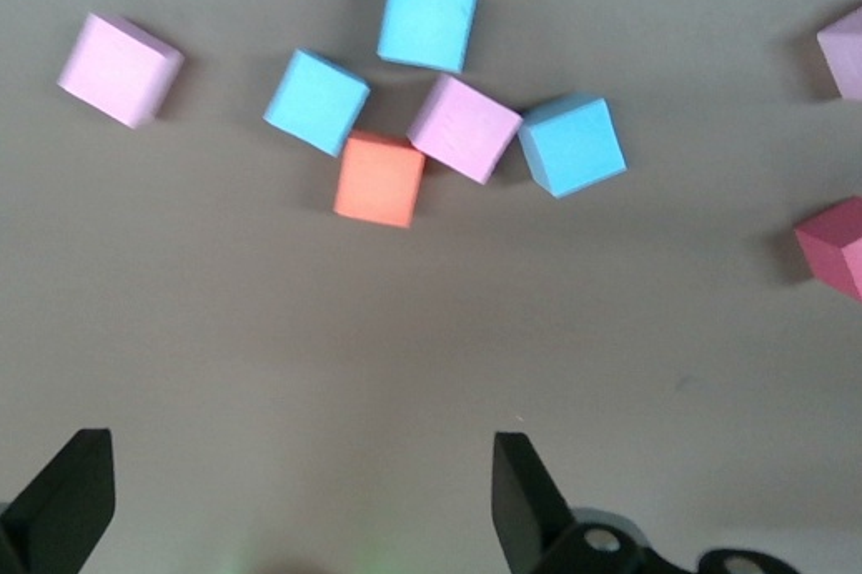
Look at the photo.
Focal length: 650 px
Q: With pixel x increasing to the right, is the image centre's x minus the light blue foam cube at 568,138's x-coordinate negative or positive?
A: negative
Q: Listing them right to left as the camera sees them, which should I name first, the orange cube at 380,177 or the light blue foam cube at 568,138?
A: the light blue foam cube
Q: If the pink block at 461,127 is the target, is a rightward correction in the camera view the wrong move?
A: no
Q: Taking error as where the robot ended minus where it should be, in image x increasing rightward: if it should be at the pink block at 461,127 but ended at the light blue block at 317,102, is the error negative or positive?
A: negative
